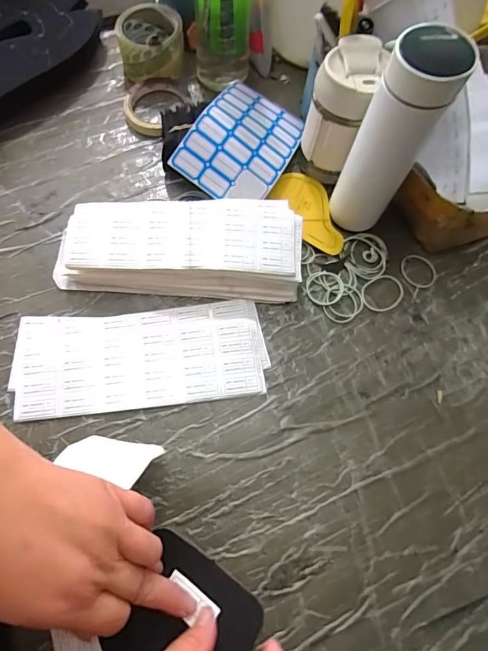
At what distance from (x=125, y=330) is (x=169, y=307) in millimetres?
56

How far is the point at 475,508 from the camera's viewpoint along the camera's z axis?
44.6 centimetres

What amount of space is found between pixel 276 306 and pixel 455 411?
0.712ft

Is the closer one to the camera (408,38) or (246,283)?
(408,38)

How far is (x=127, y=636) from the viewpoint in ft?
1.040

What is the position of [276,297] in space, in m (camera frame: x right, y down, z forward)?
(0.035, -0.034, 0.499)

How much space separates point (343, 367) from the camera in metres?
0.486

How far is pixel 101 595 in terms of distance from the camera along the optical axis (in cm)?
26.3

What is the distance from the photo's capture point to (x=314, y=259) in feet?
1.710

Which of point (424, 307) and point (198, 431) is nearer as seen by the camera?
point (198, 431)

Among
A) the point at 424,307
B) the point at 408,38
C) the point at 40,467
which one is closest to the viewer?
the point at 40,467

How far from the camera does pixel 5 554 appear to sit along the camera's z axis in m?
0.238

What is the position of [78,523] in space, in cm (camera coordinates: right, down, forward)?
(-10.1, 11.9, 26.1)

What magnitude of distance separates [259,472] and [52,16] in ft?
2.190

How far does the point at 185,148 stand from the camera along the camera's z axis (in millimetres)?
498

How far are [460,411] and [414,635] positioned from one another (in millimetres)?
209

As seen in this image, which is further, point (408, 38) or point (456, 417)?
point (456, 417)

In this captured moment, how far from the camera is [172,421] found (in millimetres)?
454

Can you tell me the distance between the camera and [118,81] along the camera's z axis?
0.597 metres

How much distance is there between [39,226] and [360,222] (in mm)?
397

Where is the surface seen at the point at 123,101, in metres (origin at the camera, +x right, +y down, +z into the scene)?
(-0.170, -0.315, 0.570)

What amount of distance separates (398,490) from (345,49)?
0.446m

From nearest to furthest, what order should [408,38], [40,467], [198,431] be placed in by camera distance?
[40,467]
[408,38]
[198,431]
